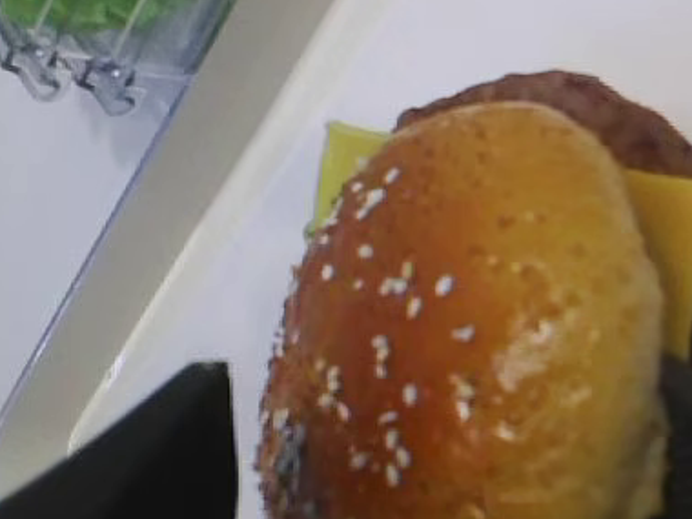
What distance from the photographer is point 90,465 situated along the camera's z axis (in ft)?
0.30

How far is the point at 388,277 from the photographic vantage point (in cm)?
11.8

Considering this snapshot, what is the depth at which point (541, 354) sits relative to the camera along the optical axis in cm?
10.2

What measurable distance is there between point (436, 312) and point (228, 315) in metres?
0.19

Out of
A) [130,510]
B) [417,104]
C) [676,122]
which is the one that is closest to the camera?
[130,510]

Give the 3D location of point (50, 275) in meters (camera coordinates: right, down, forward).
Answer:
(-0.119, 0.007, 0.373)

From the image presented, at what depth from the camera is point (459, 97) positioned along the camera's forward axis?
17.9 centimetres

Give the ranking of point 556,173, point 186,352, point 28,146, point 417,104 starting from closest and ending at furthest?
point 556,173 < point 417,104 < point 186,352 < point 28,146

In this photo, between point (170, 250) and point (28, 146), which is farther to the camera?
point (28, 146)

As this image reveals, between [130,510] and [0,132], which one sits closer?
[130,510]

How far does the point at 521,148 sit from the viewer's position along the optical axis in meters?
0.12

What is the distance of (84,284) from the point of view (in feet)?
1.00

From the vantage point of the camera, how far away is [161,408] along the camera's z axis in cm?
10.4

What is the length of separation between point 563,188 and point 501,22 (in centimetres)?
12.6

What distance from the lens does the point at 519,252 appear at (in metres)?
0.11

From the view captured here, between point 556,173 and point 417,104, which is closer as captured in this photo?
point 556,173

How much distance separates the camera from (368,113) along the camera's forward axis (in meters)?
0.26

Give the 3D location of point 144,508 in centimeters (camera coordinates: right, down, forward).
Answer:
(-2.0, 2.4, 9.0)

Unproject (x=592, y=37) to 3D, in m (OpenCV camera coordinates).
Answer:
(0.059, -0.053, 0.208)

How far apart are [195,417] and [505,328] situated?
37 millimetres

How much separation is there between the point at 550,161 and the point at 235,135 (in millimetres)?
183

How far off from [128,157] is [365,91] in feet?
0.40

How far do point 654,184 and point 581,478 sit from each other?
0.206ft
